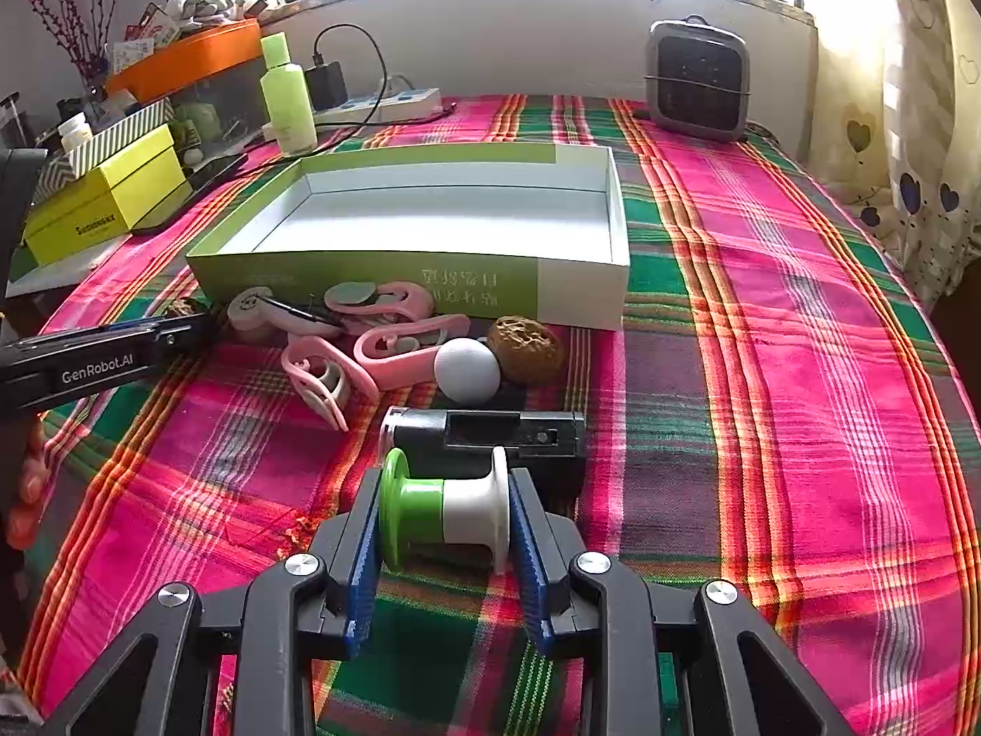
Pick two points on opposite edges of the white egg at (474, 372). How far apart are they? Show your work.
Real span ~ 2.4 cm
Edges: (434, 372), (499, 372)
Span in pixels = 499 - 434 = 65 px
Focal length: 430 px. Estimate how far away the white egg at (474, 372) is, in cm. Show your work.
Depth = focal length * real span / span in pixels = 430 * 2.4 / 65 = 15.9 cm
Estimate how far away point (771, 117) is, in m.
0.453
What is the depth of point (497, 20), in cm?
49.2
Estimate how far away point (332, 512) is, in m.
0.144
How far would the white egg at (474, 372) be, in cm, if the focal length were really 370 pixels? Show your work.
Depth = focal length * real span / span in pixels = 370 * 2.4 / 65 = 13.7 cm
